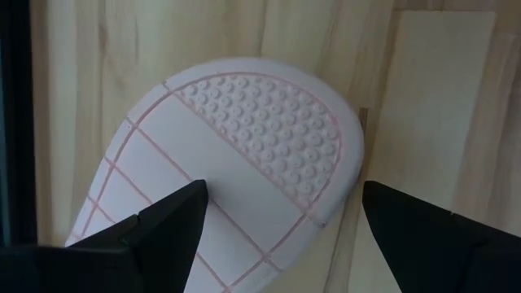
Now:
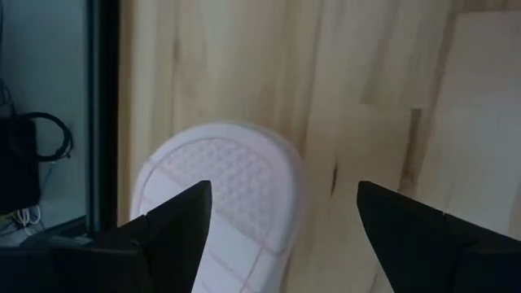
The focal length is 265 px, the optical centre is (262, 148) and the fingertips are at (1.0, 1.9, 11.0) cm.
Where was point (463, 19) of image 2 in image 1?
[406, 16]
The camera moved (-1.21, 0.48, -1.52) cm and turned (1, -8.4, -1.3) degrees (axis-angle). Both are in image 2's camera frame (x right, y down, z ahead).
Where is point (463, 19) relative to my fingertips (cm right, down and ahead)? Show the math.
In image 1: (406, 16)
Lens distortion: small
Without the rotation = (406, 16) rotated by (-1, 8.4, 1.3) degrees = (463, 13)
Shift in y = 13 - 19 = -6 px, too small to triangulate
Depth by eye: about 13.7 cm
Right of the camera: about 10.6 cm
Down from the camera: about -6.8 cm
Offset = (right, down, depth) - fingertips = (10.6, -6.8, 13.7) - (1.0, 1.9, 11.0) = (9.6, -8.7, 2.7) cm
If I closed now, would that point be between the fingertips? no
